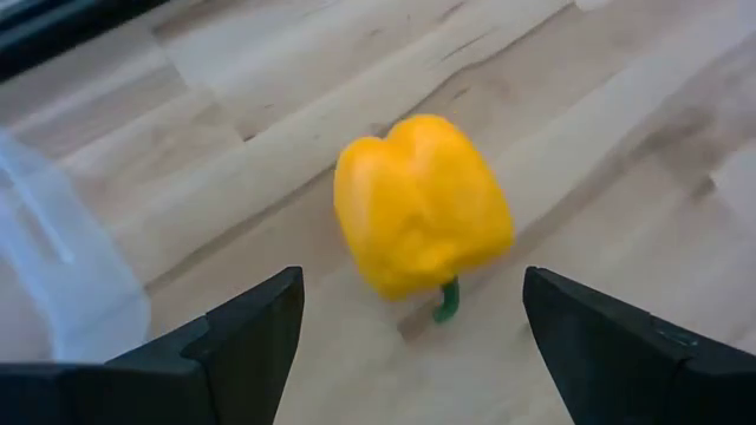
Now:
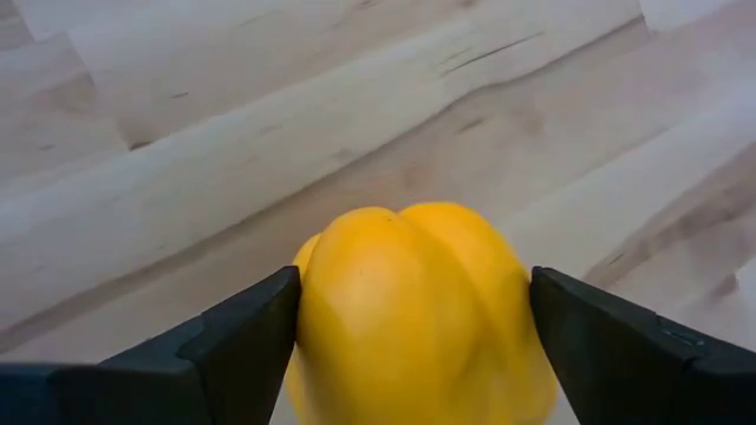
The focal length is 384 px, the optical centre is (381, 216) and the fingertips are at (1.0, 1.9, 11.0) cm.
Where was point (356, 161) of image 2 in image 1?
[384, 128]
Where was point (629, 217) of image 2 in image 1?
[600, 142]
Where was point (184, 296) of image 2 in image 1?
[284, 230]
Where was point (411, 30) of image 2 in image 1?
[405, 43]
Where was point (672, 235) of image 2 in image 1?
[642, 150]
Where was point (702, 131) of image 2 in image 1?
[644, 73]
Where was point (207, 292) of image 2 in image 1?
[298, 225]
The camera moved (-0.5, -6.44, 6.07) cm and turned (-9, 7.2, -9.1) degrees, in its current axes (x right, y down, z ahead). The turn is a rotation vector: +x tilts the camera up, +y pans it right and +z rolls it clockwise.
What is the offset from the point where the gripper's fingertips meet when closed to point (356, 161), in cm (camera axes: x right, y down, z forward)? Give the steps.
Match in image 1: (384, 128)
Lens distortion: small
Without the rotation = (384, 128) rotated by (9, -7.2, 9.1) degrees = (354, 59)
Disparity in y = 59 - 161 = -102 px
Pixels from centre = 59 - 216 = -157 px
Depth = (focal length × move down - pixels from centre × move ahead) / disparity = (384 × (-6.44) - (-157) × 6.07) / (-102) = (-2472.96 - (-952.99)) / (-102) = -1519.97 / (-102) = 14.9 cm
Right of the camera = (x - centre x) × depth / focal length = (356 - 381) × 14.9 / 384 = -1.0 cm
Down from the camera = (y - centre y) × depth / focal length = (161 - 216) × 14.9 / 384 = -2.1 cm
From the fingertips = (right, down, depth) - fingertips = (-1.0, -2.1, 14.9) - (1.0, 1.9, 11.0) = (-2.0, -4.0, 3.9) cm
Between the fingers? no
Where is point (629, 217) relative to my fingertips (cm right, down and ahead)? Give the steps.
Match in image 1: (600, 142)
Lens distortion: small
Without the rotation = (600, 142) rotated by (9, -7.2, 9.1) degrees = (560, 116)
Disparity in y = 116 - 217 = -101 px
Pixels from centre = 116 - 216 = -100 px
Depth = (focal length × move down - pixels from centre × move ahead) / disparity = (384 × (-6.44) - (-100) × 6.07) / (-101) = (-2472.96 - (-607)) / (-101) = -1865.96 / (-101) = 18.5 cm
Right of the camera = (x - centre x) × depth / focal length = (629 - 381) × 18.5 / 384 = 11.9 cm
Down from the camera = (y - centre y) × depth / focal length = (217 - 216) × 18.5 / 384 = 0.0 cm
From the fingertips = (right, down, depth) - fingertips = (11.9, 0.0, 18.5) - (1.0, 1.9, 11.0) = (10.9, -1.9, 7.5) cm
Between the fingers? no
